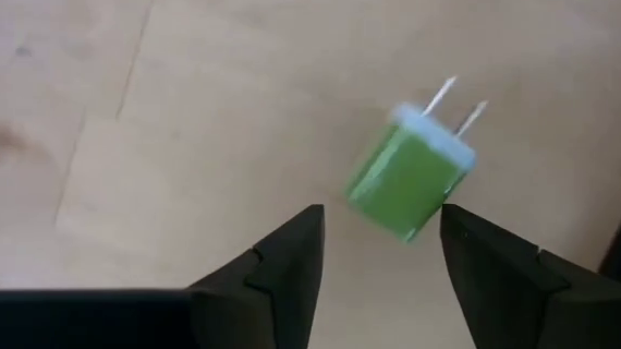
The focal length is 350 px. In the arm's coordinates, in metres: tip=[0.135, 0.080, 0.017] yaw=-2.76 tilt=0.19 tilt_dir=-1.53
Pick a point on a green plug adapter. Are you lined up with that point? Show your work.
Green plug adapter: pixel (410, 174)
Where the gripper would land: (380, 215)
Error right in the picture ~ 0.009 m
Error up in the picture ~ 0.014 m
Picture right, in the arm's axes = (cos(yaw), sin(yaw)) = (cos(-2.76), sin(-2.76)) = (-0.928, -0.372)
Picture up, in the arm's axes = (-sin(yaw), cos(yaw)) = (0.372, -0.928)
Move = error right * picture right + error up * picture up = 0.009 * (-0.928, -0.372) + 0.014 * (0.372, -0.928) = (-0.003, -0.016) m
Target = tip + move = (0.135, 0.080) + (-0.003, -0.016) = (0.132, 0.064) m
Distance to move = sqrt((-0.003)**2 + (-0.016)**2) = 0.016 m
Lined up (within 0.02 m)? 0.016 < 0.02, so yes
